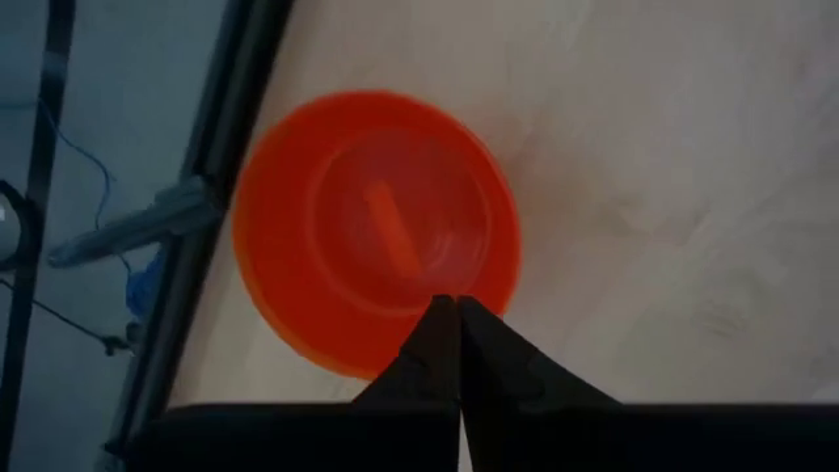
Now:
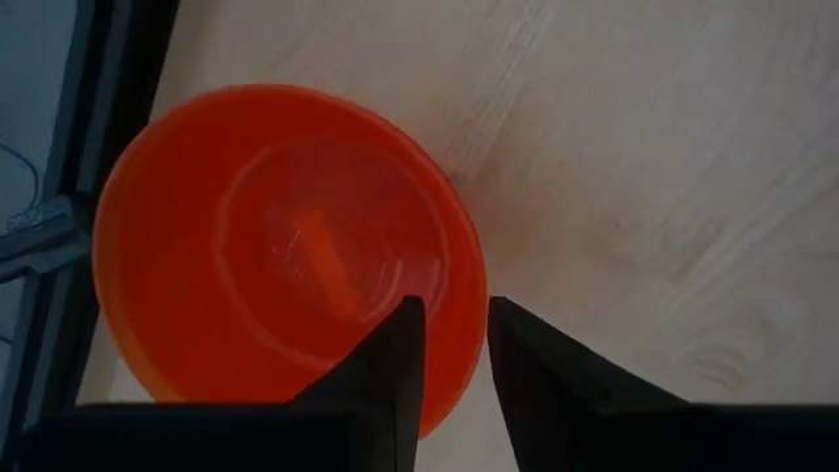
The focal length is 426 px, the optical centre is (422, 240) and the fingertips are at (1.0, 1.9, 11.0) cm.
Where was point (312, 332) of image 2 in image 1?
[382, 284]
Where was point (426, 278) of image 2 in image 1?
[472, 248]
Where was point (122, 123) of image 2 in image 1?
[240, 119]
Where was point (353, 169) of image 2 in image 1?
[420, 155]
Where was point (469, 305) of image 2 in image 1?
[507, 266]
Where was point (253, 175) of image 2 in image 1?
[343, 158]
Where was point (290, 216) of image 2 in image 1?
[366, 193]
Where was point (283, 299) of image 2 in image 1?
[359, 258]
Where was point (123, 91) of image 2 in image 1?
[245, 93]
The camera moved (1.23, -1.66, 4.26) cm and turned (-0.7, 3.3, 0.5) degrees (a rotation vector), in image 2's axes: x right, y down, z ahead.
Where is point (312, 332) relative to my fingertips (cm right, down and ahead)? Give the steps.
Match in image 1: (382, 284)
Lens distortion: small
With the camera's turn undone = (382, 284) rotated by (0.7, -3.3, -0.5) degrees = (358, 279)
Shift in y = 279 - 332 = -53 px
Pixels from centre = 279 - 240 = 39 px
Depth = (focal length · move down - pixels from centre · move ahead) / shift = (426 · (-1.66) - 39 · 4.26) / (-53) = (-707.16 - 166.14) / (-53) = -873.3 / (-53) = 16.5 cm
Right of the camera = (x - centre x) · depth / focal length = (312 - 422) · 16.5 / 426 = -4.3 cm
Down from the camera = (y - centre y) · depth / focal length = (332 - 240) · 16.5 / 426 = 3.6 cm
Offset = (right, down, depth) - fingertips = (-4.3, 3.6, 16.5) - (1.0, 1.9, 11.0) = (-5.3, 1.7, 5.5) cm
Between the fingers? no
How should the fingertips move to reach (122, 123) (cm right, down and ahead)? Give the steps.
Match in image 1: (240, 119)
Lens distortion: small
With the camera's turn undone = (240, 119) rotated by (0.7, -3.3, -0.5) degrees = (208, 112)
Shift in x = 208 - 122 = 86 px
Pixels from centre = 208 - 422 = -214 px
Depth = (focal length · move right - pixels from centre · move ahead) / shift = (426 · 1.23 - (-214) · 4.26) / 86 = (523.98 - (-911.64)) / 86 = 1435.62 / 86 = 16.7 cm
Right of the camera = (x - centre x) · depth / focal length = (122 - 422) · 16.7 / 426 = -11.8 cm
Down from the camera = (y - centre y) · depth / focal length = (123 - 240) · 16.7 / 426 = -4.6 cm
Offset = (right, down, depth) - fingertips = (-11.8, -4.6, 16.7) - (1.0, 1.9, 11.0) = (-12.8, -6.5, 5.7) cm
Between the fingers? no
